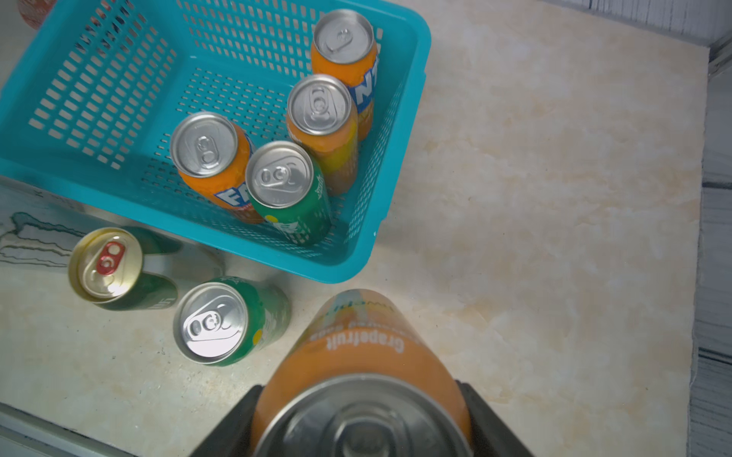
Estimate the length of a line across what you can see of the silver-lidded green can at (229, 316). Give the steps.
Actual span: about 6.0 cm
Edge pixels: (210, 280), (249, 353)
Span in the image = sqrt((249 - 210)^2 + (353 - 280)^2) = 83 px
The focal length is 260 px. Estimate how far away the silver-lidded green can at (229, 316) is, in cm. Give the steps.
Depth = focal length * actual span / span in the image = 260 * 6.0 / 83 = 18.8 cm
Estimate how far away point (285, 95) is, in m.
0.346
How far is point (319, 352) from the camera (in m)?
0.072
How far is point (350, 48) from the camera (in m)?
0.227
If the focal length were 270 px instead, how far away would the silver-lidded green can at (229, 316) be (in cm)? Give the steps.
Depth = focal length * actual span / span in the image = 270 * 6.0 / 83 = 19.5 cm
